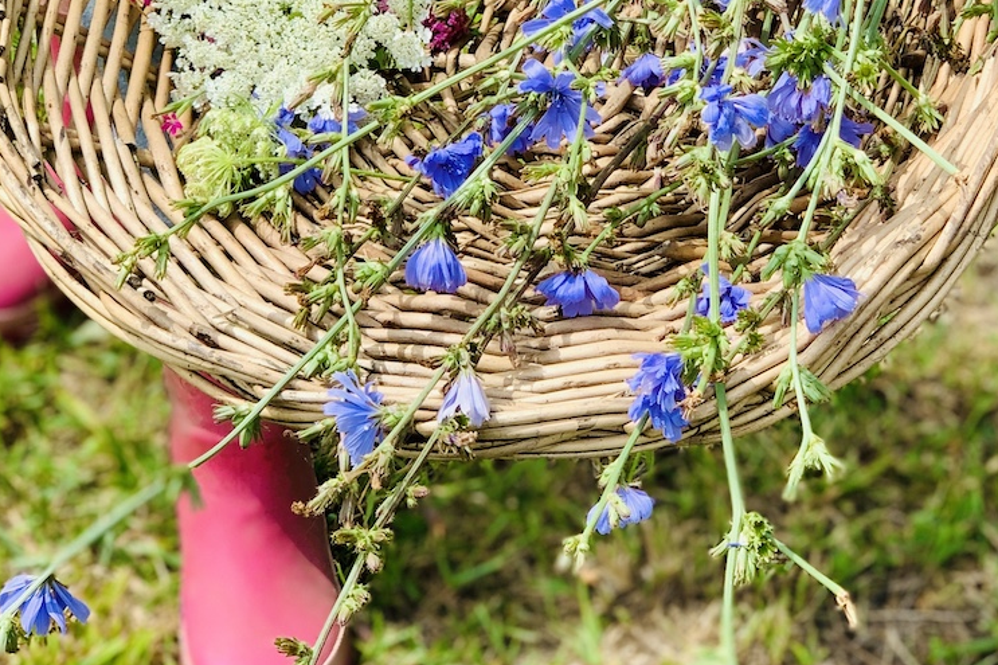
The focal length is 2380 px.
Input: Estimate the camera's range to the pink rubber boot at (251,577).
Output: 1141 millimetres
